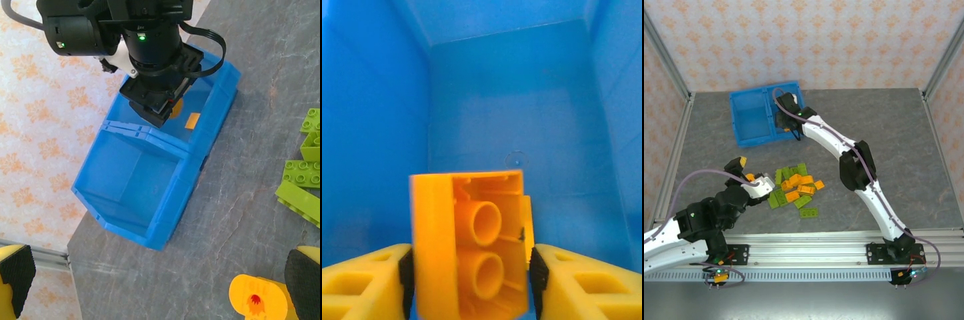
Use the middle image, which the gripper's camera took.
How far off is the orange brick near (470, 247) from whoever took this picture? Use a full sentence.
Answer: From where the picture was taken, the orange brick near (470, 247) is about 3.6 in away.
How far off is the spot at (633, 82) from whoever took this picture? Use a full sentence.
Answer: From where the picture was taken, the spot at (633, 82) is about 5.3 in away.
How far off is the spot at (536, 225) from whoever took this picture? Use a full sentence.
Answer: From where the picture was taken, the spot at (536, 225) is about 6.7 in away.
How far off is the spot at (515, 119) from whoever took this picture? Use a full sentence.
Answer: From where the picture was taken, the spot at (515, 119) is about 7.5 in away.
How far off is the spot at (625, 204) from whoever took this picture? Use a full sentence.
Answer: From where the picture was taken, the spot at (625, 204) is about 6.2 in away.
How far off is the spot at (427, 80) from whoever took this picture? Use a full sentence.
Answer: From where the picture was taken, the spot at (427, 80) is about 8.2 in away.
